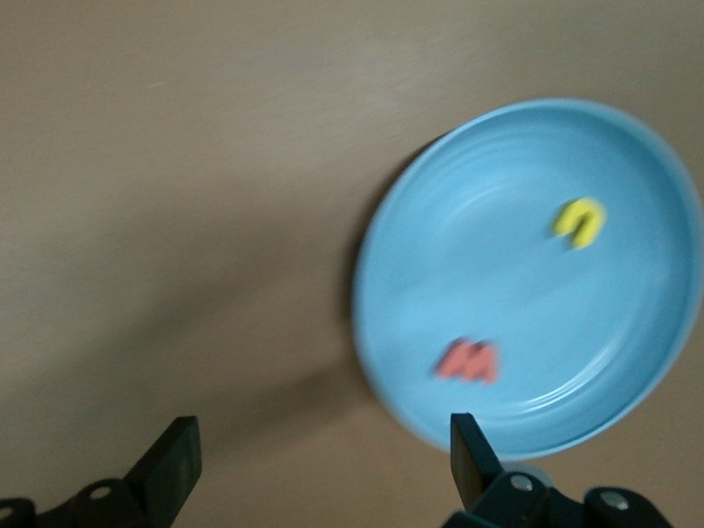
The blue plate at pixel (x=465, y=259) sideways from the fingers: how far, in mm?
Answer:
74 millimetres right
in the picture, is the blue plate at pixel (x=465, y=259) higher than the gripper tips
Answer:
yes
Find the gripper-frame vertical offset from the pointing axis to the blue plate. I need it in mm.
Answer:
55 millimetres up
